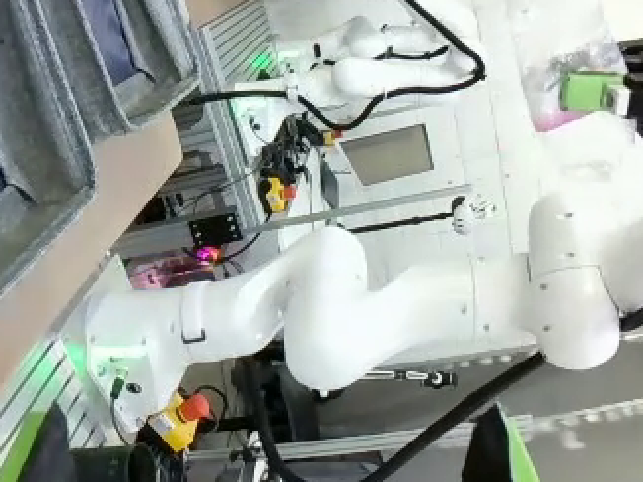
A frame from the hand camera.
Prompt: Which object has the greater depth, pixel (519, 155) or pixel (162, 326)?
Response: pixel (519, 155)

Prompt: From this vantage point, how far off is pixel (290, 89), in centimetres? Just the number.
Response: 199.4

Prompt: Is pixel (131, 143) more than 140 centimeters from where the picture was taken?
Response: no

